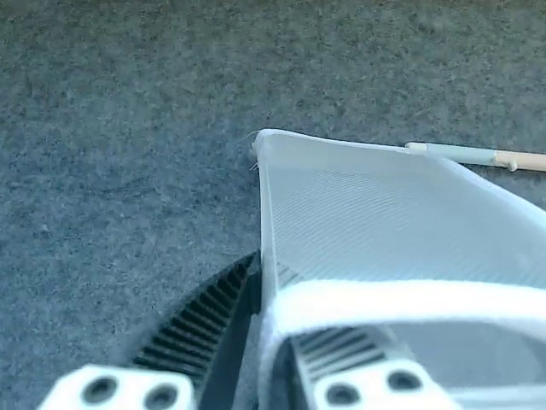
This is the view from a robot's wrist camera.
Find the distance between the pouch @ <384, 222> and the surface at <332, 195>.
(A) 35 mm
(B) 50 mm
A

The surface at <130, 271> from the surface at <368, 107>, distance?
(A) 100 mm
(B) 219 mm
B

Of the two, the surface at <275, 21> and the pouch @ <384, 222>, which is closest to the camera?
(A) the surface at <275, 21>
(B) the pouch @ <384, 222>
B

